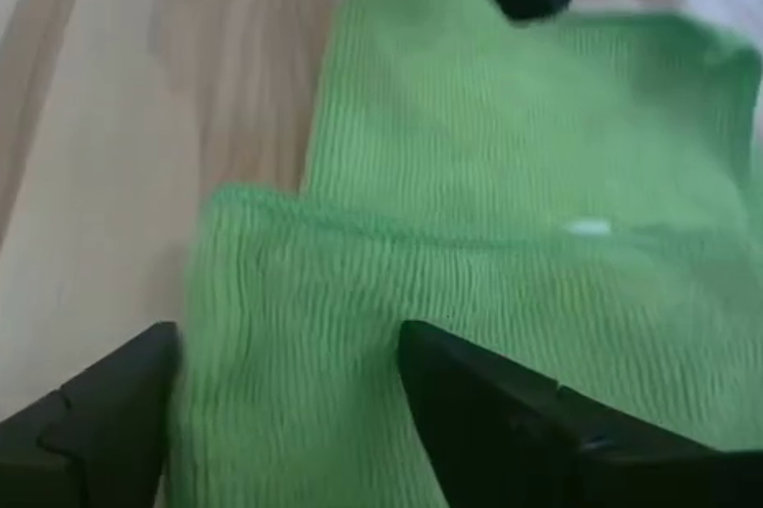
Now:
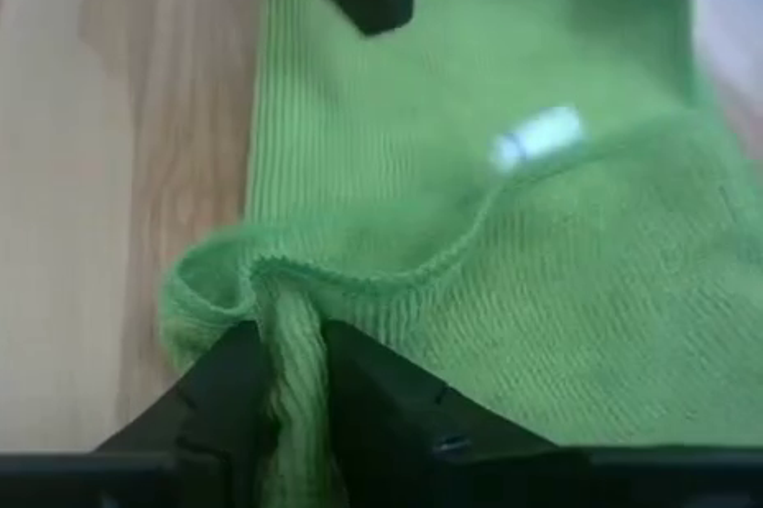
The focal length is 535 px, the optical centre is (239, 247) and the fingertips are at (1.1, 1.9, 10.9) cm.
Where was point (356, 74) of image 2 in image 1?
[415, 113]
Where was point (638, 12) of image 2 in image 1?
[703, 84]
